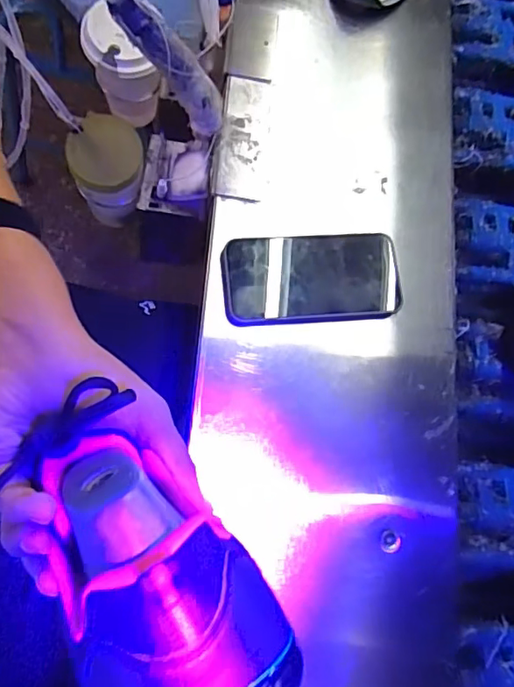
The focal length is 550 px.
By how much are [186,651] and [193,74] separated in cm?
42.7

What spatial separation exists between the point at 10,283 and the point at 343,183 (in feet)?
1.224

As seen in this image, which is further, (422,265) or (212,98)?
(422,265)

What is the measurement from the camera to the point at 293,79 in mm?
565

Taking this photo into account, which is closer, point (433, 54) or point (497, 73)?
point (433, 54)

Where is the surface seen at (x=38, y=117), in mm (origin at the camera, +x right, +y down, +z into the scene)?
(-534, -554, 1298)

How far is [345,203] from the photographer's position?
540mm

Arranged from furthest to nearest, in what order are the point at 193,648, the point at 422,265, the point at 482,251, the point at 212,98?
the point at 482,251 → the point at 422,265 → the point at 212,98 → the point at 193,648

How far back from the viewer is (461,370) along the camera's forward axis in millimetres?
571

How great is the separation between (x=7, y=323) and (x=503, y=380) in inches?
19.24

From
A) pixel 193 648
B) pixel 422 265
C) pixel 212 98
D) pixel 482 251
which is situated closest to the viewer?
pixel 193 648

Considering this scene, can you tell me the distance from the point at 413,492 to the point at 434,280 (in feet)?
0.661

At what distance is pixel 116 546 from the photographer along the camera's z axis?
18.5cm

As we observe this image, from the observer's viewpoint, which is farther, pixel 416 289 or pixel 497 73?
pixel 497 73

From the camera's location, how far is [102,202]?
582 mm

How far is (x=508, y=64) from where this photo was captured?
2.243 feet

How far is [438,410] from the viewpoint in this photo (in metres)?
0.518

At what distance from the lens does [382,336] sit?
52.6 cm

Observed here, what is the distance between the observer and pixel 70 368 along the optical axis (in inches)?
10.33

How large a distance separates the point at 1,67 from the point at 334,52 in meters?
0.406

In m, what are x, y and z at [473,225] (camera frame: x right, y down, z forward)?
(0.241, -0.133, 0.616)

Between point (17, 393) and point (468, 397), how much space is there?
0.453 m

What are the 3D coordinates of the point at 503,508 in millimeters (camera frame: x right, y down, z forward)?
(238, 159, 548)
